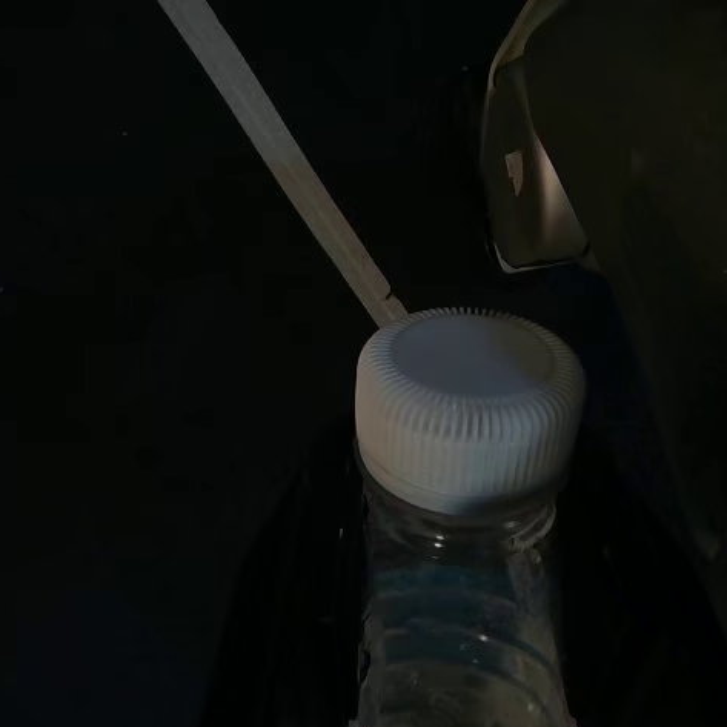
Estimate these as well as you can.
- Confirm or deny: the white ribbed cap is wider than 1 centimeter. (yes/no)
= Yes
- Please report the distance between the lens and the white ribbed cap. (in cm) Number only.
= 7.0
